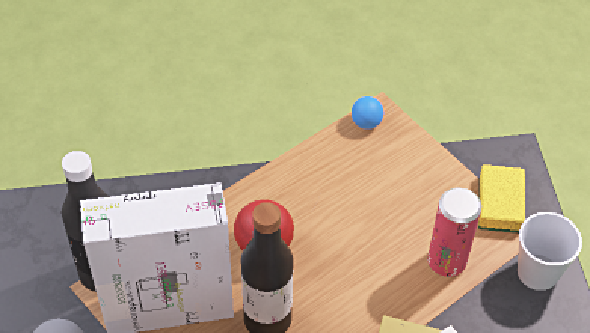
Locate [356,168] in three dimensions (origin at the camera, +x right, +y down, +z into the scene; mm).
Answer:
(86, 2, 1510)

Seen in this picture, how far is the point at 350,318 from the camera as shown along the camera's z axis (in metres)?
1.366

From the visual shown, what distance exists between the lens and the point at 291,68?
2.841 m

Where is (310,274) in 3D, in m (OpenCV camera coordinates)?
(0.019, 0.141, 1.404)

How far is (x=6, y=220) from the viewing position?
1451 millimetres

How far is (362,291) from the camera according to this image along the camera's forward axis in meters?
1.390

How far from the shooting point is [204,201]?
1.214 m

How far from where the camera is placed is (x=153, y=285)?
127.2 centimetres

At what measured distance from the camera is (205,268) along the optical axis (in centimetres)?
126.3

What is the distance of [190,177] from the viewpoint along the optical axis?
1498 mm
